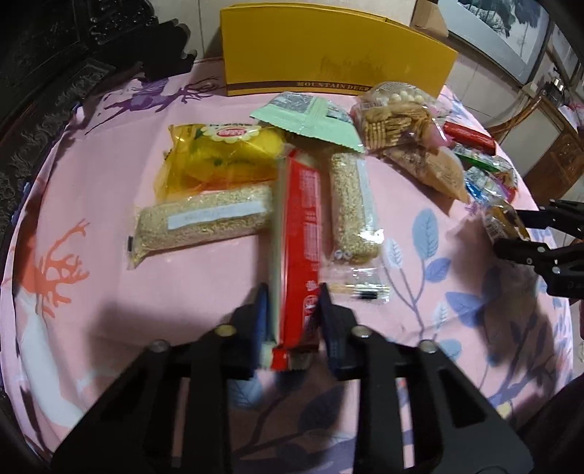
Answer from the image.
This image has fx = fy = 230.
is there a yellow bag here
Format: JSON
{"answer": true}
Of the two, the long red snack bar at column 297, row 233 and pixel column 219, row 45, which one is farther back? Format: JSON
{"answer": "pixel column 219, row 45"}
